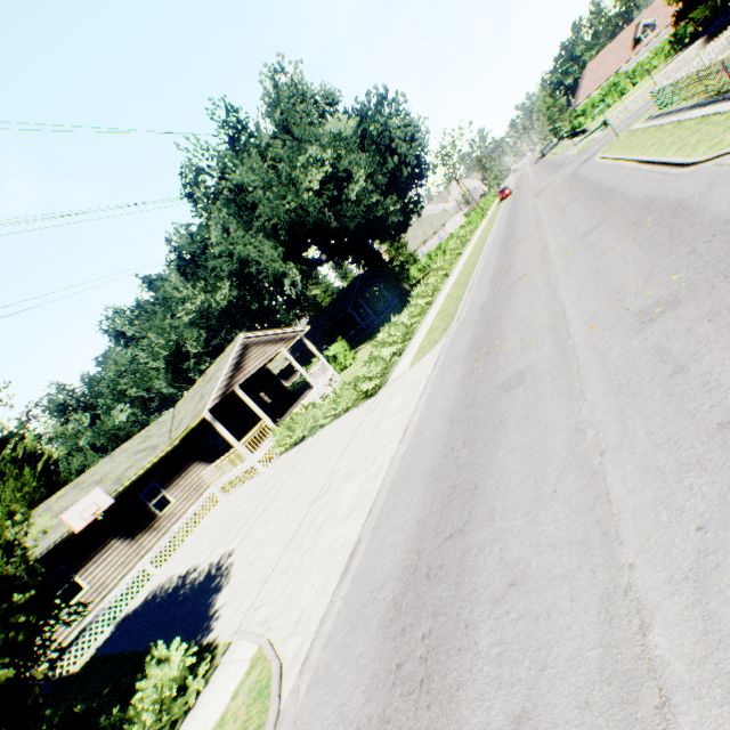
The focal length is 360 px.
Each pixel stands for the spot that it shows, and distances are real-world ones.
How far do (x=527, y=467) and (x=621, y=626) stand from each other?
8.31ft

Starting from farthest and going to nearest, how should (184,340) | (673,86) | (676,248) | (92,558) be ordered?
(184,340) > (673,86) > (92,558) > (676,248)

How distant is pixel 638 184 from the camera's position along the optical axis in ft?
44.0

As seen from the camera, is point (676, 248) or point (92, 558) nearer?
point (676, 248)

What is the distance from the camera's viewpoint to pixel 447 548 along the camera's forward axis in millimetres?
5414

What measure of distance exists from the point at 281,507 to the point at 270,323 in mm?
40922

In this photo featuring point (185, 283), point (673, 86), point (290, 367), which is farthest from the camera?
point (185, 283)

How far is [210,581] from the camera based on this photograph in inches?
469

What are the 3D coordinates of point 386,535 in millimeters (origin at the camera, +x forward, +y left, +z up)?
(6812, -394, -3183)

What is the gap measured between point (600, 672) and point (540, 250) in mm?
15886

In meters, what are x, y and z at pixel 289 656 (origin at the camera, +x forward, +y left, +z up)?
(6.01, 1.25, -4.80)

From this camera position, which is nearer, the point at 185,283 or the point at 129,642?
the point at 129,642

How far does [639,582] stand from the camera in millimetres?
3342

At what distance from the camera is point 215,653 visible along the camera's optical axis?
7914mm

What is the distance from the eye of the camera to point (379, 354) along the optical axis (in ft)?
59.8

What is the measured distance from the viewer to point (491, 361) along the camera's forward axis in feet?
32.4

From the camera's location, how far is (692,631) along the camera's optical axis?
111 inches

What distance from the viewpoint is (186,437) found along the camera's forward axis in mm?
22609

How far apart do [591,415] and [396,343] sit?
1328 cm

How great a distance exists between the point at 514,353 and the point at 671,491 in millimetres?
5696

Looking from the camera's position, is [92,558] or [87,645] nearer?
[87,645]

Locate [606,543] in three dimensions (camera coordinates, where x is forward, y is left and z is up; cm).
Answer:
(383, -253, -187)

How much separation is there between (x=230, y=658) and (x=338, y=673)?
3397 millimetres
